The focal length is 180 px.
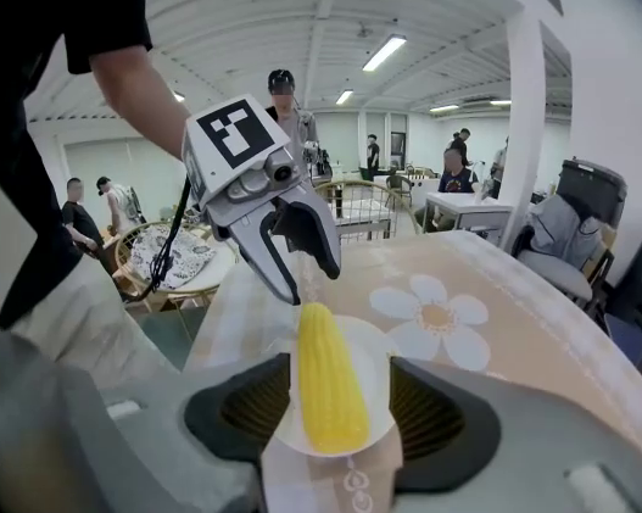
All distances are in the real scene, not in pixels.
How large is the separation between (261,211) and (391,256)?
0.282 m

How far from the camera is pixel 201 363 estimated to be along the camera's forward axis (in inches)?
7.67

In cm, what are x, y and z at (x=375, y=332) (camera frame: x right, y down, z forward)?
(6.3, 8.9, 19.7)

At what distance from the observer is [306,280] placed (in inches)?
12.85

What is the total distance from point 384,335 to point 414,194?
4485 millimetres

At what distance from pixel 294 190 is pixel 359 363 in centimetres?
19.8

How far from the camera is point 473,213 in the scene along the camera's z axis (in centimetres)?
114.1

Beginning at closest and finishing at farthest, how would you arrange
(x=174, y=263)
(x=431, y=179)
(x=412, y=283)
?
(x=412, y=283), (x=174, y=263), (x=431, y=179)

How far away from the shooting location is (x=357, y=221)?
1139mm

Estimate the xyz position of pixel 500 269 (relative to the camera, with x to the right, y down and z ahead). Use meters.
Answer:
(0.358, 0.023, 0.269)

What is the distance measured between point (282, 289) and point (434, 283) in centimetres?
25.2

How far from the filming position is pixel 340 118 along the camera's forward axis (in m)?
5.090

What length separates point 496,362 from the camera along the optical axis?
0.135 m

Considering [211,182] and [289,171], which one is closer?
[211,182]

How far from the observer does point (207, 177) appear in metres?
0.124

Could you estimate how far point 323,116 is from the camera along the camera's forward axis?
504.2 centimetres

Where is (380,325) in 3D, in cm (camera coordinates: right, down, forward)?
(7.7, 9.0, 21.9)

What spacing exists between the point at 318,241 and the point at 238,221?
0.091m

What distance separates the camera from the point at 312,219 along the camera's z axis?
206mm

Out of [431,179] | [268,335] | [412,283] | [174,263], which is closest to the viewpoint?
[268,335]

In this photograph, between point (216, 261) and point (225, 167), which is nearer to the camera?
point (225, 167)

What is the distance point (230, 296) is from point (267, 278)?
7.41 inches

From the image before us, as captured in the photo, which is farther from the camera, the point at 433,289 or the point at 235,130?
the point at 433,289
